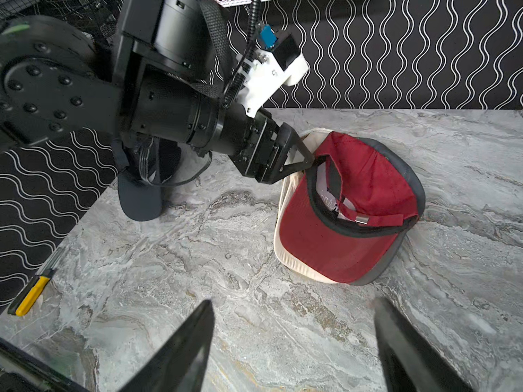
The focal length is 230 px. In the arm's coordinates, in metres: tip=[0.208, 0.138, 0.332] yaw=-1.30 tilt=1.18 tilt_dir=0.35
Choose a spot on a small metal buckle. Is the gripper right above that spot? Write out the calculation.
Small metal buckle: pixel (363, 220)
Going straight down, the gripper lands at: (338, 372)
Gap right in the picture ≈ 0.065 m
Gap up in the picture ≈ 0.184 m
Picture right, in the arm's axes = (cos(yaw), sin(yaw)) = (cos(-1.30), sin(-1.30)) = (0.267, -0.964)
Picture up, in the arm's axes = (-sin(yaw), cos(yaw)) = (0.964, 0.267)
Move = gap right × picture right + gap up × picture up = 0.065 × (0.267, -0.964) + 0.184 × (0.964, 0.267) = (0.195, -0.014) m
Goal = tip + move = (0.208, 0.138) + (0.195, -0.014) = (0.403, 0.124) m
Length of the move = √(0.195² + (-0.014)²) = 0.196 m
Lined up (within 0.02 m)? 0.196 ≥ 0.02, so no
